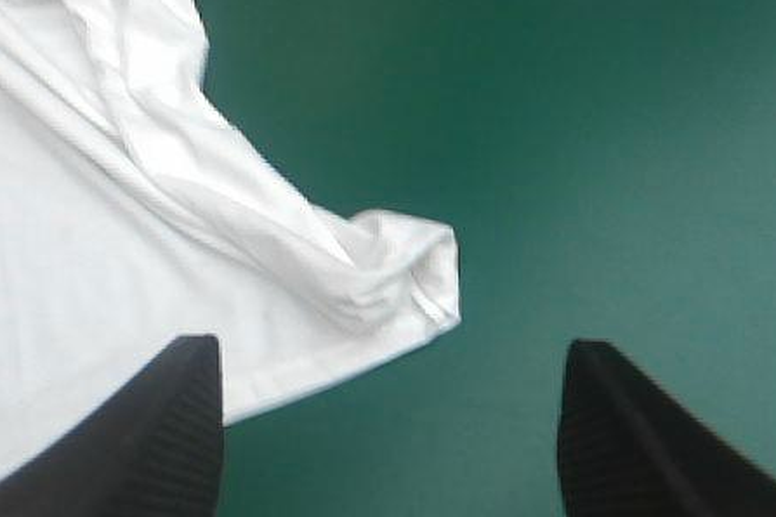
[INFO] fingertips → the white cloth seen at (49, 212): 0.44 m
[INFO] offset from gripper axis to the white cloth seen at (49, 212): left: 0.20 m; down: 0.13 m
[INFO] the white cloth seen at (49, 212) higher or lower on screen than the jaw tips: higher
